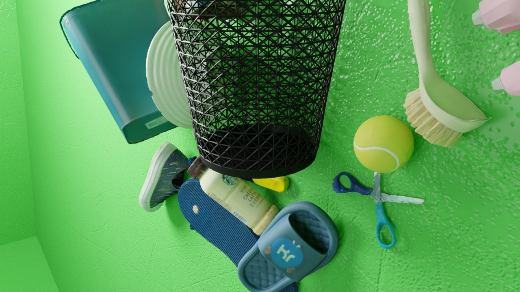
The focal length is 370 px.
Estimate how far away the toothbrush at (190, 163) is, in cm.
82.4
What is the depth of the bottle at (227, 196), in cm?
62.1
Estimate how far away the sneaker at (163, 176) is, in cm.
87.0
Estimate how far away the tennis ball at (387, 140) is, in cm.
42.4
